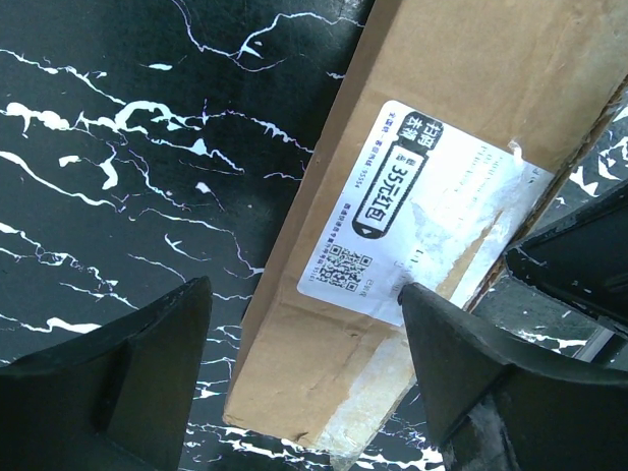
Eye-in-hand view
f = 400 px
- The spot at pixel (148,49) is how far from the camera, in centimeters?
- Approximately 17.9 cm.
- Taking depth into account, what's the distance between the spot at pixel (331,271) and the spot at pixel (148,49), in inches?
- Approximately 5.1 in.
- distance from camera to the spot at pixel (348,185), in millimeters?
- Approximately 131 mm.
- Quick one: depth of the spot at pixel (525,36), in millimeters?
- Approximately 110 mm.
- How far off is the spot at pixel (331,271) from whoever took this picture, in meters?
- Approximately 0.147 m.
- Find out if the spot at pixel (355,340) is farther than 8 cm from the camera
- Yes.
